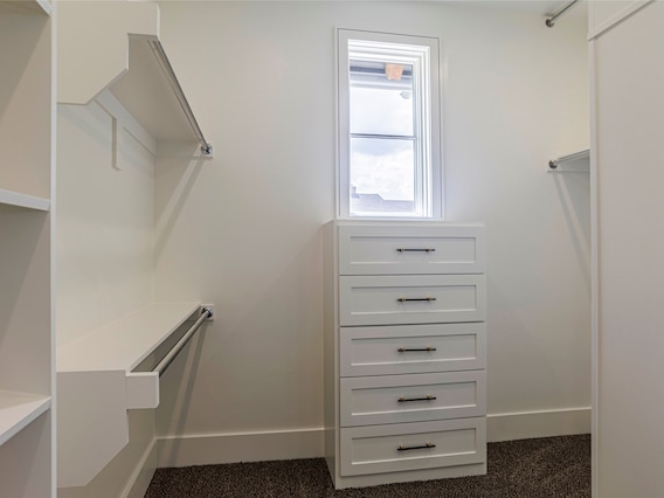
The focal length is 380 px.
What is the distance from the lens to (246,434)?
1976 mm

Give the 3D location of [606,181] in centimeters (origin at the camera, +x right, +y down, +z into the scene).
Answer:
(81, -20, 114)

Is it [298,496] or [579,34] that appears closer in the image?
[298,496]

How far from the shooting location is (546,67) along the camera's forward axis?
2344 millimetres

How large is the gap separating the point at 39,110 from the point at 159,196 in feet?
4.71

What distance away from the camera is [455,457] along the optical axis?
5.90 feet

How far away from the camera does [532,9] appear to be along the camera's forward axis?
90.3 inches

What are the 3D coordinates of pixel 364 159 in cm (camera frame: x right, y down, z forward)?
(18, -52, 220)

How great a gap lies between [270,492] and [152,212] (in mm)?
1447

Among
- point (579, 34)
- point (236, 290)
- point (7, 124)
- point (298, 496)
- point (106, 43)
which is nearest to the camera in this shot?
point (7, 124)

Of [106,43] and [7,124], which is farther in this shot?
[106,43]

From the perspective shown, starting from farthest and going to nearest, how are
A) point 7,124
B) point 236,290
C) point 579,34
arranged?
point 579,34 > point 236,290 > point 7,124

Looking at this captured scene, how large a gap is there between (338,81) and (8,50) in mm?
1723

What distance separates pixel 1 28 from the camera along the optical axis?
22.6 inches

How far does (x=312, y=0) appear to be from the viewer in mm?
2079

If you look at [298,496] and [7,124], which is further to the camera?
[298,496]

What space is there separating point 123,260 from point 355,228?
0.97m

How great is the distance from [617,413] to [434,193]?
4.51 feet

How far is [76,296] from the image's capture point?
1085 millimetres

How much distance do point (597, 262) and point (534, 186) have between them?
4.21 ft

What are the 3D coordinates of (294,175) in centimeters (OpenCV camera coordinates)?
(-21, -40, 206)

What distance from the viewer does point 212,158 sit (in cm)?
199

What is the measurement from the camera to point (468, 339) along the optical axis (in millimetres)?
1820
